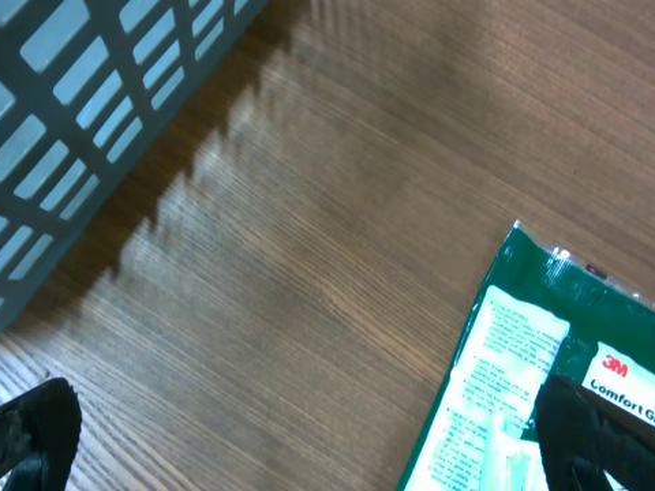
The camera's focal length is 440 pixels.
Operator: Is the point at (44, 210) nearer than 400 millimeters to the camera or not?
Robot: Yep.
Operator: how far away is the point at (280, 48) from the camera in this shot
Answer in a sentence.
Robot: The point at (280, 48) is at a depth of 305 millimeters.
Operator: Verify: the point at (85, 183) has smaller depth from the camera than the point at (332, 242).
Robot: Yep.
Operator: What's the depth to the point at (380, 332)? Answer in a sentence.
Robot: The z-distance from the camera to the point at (380, 332) is 269 millimeters.
